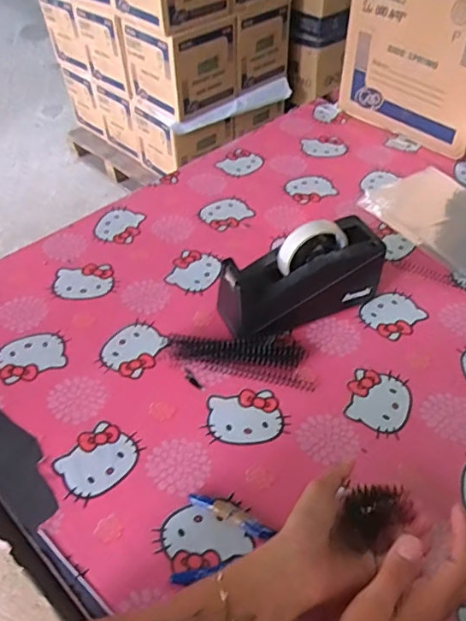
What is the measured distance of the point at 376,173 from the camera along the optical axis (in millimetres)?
916

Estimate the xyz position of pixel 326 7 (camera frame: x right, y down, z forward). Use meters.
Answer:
(0.417, -1.331, 2.403)

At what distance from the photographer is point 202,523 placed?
0.48m

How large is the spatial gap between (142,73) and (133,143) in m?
0.40

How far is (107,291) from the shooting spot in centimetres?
72.8

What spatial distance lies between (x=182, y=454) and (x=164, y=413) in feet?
0.19

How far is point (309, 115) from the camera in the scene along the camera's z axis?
1087mm

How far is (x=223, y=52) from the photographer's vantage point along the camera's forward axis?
7.119ft

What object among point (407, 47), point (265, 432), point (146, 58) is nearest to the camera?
point (265, 432)

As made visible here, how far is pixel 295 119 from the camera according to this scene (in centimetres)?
107.2

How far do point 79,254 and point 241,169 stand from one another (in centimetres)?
33.8

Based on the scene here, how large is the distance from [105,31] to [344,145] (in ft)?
5.63

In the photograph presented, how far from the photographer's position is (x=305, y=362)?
617 mm

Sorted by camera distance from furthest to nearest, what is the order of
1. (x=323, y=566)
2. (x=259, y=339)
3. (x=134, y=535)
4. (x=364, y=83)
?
(x=364, y=83), (x=259, y=339), (x=134, y=535), (x=323, y=566)

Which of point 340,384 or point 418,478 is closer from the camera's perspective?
point 418,478

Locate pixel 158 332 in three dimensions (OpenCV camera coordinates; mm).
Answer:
(-94, 29, 663)

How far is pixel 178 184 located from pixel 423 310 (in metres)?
0.47

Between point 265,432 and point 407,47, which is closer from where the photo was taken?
point 265,432

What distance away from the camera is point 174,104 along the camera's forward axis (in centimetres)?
213.8

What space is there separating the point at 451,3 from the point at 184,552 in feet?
2.86

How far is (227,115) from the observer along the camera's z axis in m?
2.28

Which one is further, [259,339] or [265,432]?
[259,339]

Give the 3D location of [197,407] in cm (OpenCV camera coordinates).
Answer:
(-4.0, 11.1, 57.7)
